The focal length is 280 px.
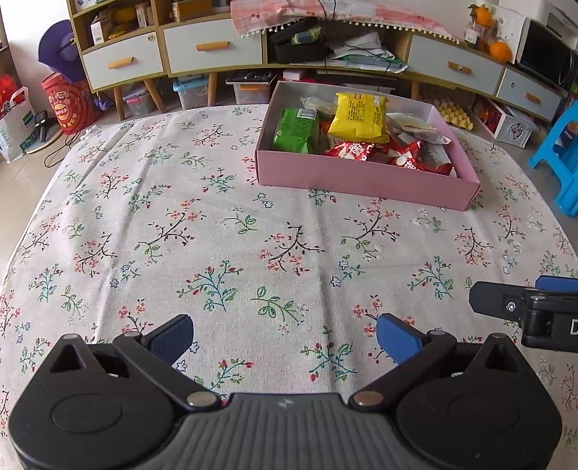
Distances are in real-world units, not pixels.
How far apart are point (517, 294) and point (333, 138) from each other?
26.1 centimetres

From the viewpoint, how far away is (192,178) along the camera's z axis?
1.022 ft

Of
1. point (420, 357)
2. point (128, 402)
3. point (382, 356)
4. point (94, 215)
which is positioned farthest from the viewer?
point (94, 215)

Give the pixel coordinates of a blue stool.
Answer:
(568, 152)

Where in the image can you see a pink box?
(363, 178)

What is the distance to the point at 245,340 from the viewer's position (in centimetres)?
20.1

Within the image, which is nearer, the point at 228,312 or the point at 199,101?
the point at 228,312

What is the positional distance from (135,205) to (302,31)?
0.88 metres

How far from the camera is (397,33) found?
857 mm

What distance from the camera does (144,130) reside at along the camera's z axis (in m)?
0.39

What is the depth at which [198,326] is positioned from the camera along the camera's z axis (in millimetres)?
207

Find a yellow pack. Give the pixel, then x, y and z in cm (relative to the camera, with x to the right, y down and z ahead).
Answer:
(359, 118), at (7.4, -12.3, 27.3)

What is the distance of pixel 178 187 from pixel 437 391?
31.0cm

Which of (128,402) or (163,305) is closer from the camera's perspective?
(128,402)

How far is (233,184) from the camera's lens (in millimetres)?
305

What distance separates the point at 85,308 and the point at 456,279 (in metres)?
0.35

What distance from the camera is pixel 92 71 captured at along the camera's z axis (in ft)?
2.72

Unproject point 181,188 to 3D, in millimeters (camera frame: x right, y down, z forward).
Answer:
(-120, -54, 301)

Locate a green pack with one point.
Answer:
(296,131)

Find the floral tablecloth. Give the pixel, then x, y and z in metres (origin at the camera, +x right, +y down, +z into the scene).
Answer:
[211,228], at (-0.075, -0.007, 0.267)

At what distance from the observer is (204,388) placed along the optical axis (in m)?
0.06

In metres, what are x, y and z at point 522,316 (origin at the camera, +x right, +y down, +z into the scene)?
(0.121, 0.040, 0.104)
